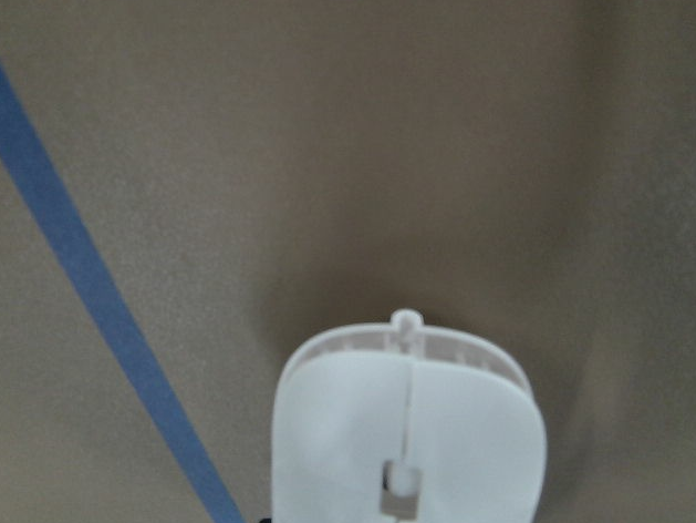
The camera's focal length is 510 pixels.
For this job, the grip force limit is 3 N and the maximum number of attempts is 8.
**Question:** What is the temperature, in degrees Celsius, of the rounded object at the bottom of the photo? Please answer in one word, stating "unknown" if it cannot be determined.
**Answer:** Unknown

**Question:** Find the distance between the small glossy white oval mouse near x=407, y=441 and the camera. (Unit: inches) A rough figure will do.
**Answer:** It's roughly 5 in from the lens.

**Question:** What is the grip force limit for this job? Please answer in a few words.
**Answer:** 3 N

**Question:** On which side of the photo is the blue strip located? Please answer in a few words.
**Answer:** On the left side

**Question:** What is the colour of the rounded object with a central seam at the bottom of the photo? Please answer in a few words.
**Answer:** White

